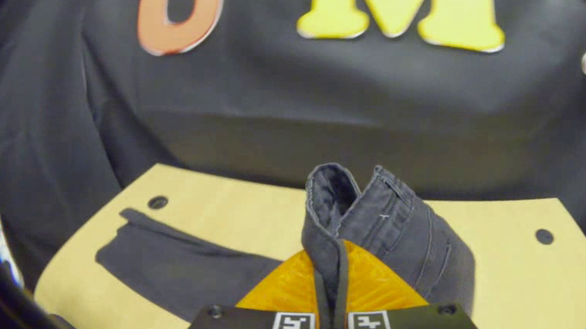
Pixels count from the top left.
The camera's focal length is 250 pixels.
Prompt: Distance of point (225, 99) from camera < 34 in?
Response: Yep.

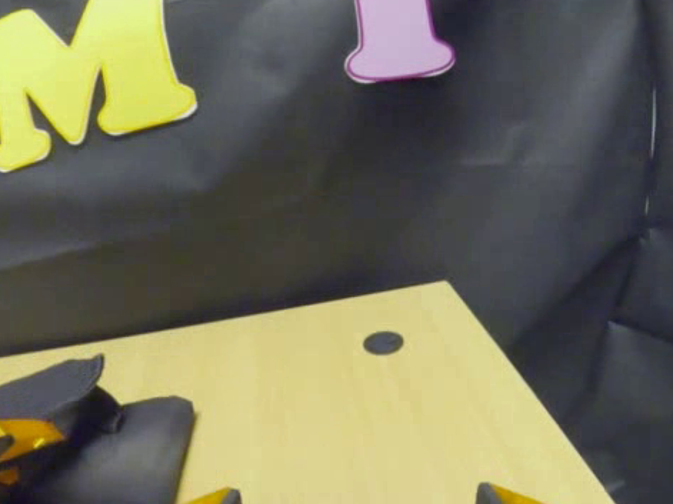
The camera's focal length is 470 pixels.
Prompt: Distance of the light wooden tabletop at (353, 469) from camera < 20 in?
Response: Yep.

